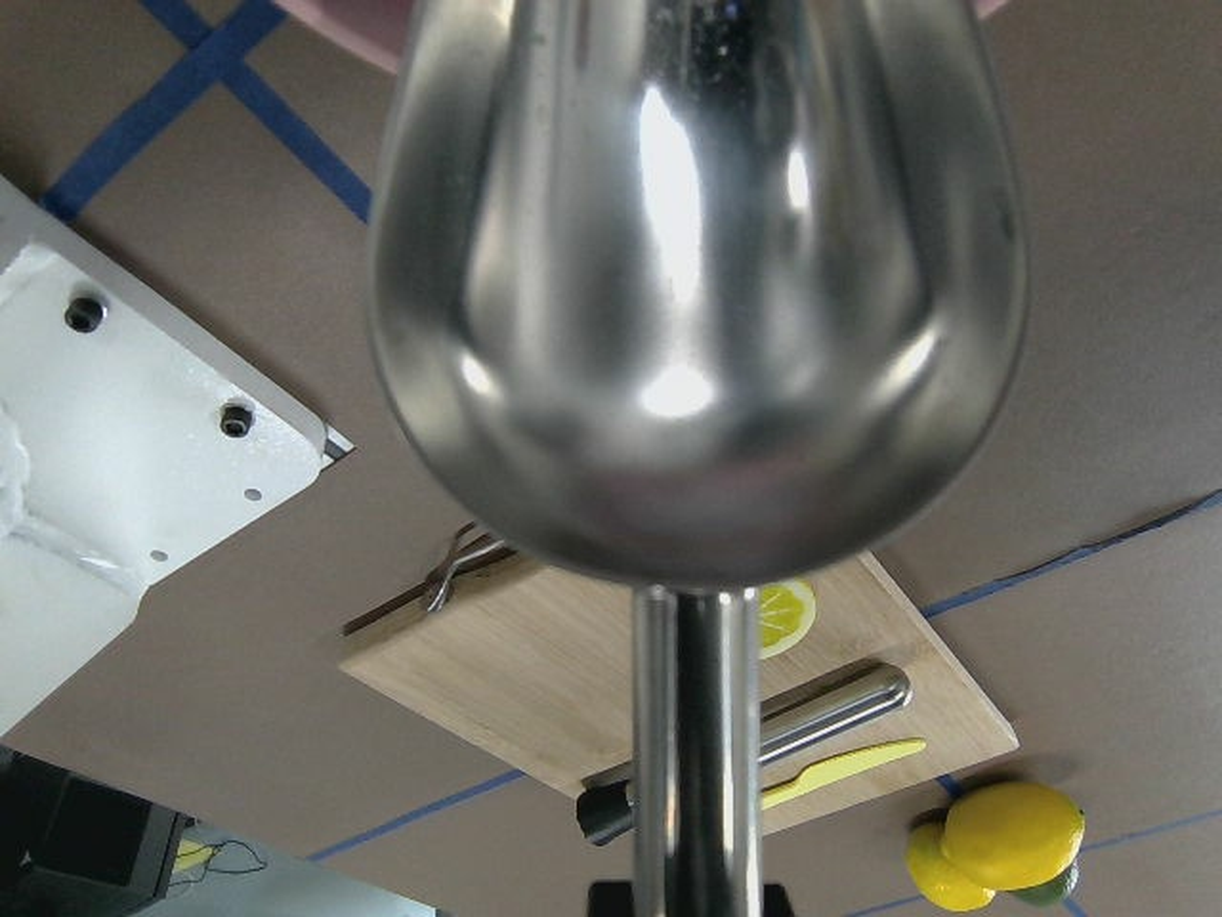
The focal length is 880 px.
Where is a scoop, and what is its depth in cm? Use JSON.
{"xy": [697, 310], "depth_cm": 8.5}
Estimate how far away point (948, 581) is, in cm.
44.2
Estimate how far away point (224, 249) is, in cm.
29.0
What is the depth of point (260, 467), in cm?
34.1
